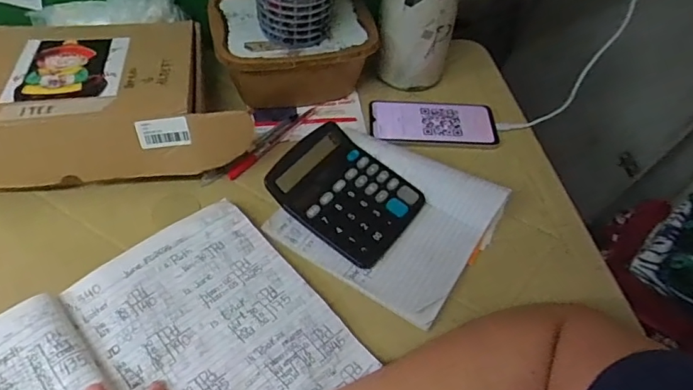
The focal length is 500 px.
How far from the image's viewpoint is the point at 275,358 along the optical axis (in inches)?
17.03

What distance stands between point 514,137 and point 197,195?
0.390m

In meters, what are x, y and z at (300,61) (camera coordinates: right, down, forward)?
(-0.052, -0.152, 0.569)

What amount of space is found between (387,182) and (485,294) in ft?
0.503

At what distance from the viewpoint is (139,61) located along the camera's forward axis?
0.559m

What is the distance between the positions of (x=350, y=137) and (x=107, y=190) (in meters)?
0.277

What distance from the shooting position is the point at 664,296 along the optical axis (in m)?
0.672

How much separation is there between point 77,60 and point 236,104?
184 millimetres

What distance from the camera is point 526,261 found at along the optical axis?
52.1 cm

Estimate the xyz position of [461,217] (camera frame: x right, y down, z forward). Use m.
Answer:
(0.123, 0.024, 0.534)

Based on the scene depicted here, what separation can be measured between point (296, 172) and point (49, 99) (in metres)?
0.261

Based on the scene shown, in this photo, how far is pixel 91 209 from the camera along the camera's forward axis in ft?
1.752

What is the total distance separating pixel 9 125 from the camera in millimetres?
473

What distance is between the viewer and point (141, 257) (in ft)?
1.562

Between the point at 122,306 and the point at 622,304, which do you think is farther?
the point at 622,304

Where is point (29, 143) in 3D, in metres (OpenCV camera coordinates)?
(-0.308, -0.050, 0.484)

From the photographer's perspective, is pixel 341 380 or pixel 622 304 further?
pixel 622 304

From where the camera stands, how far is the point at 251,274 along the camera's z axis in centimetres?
47.9

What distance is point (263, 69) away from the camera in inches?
22.39

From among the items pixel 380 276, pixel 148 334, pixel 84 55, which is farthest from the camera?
pixel 84 55

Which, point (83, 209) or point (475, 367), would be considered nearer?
point (475, 367)

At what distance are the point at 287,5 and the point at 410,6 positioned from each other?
0.148 meters

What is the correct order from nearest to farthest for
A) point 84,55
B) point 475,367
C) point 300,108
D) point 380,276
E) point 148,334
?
point 475,367 < point 148,334 < point 380,276 < point 84,55 < point 300,108
